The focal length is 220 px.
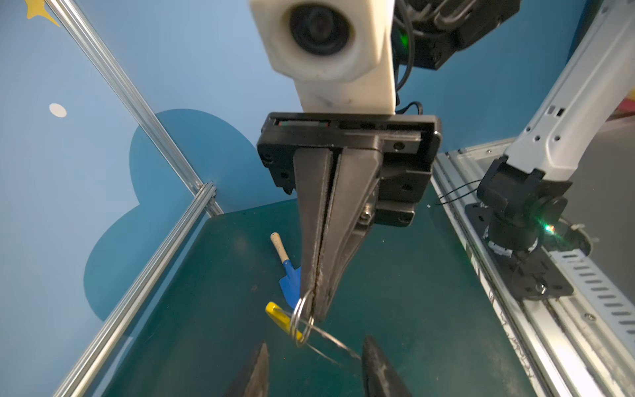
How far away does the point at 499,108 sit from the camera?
53.9 cm

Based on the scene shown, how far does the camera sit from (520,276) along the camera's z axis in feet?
1.111

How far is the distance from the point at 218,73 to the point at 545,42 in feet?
2.340

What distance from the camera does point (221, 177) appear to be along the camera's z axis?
717 millimetres

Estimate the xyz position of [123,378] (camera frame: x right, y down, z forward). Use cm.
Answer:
(-37.5, 29.5, 43.9)

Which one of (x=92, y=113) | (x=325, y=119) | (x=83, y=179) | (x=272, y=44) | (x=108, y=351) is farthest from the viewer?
(x=92, y=113)

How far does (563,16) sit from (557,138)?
0.378 metres

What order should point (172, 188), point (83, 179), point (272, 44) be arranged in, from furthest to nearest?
point (172, 188), point (83, 179), point (272, 44)

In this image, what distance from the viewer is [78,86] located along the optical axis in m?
0.482

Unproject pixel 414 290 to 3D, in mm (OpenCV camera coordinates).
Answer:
(177, 115, 386)

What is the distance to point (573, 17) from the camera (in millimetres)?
437

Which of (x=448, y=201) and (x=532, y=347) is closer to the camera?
(x=532, y=347)

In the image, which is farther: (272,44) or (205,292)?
(205,292)

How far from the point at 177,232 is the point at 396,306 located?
1.818ft

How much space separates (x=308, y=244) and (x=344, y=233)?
1.9 cm

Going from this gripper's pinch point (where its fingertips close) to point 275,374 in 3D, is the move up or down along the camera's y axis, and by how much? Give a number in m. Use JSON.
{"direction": "down", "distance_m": 0.183}

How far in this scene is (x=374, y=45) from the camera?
65mm

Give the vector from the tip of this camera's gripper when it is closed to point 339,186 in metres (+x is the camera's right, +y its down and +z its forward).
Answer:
(0.015, -0.066, 0.020)

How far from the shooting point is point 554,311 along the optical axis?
30.8 cm

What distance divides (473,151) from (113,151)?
0.901 m

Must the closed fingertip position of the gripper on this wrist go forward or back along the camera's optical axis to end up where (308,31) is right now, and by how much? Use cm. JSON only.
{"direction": "back", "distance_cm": 2.6}

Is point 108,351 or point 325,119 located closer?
point 325,119

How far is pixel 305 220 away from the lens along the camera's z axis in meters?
0.115

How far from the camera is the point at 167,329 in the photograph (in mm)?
489

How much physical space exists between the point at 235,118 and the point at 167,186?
0.905 ft

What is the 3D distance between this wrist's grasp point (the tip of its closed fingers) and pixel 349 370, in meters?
0.293

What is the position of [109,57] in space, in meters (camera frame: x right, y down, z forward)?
(-0.478, -0.357, 0.527)
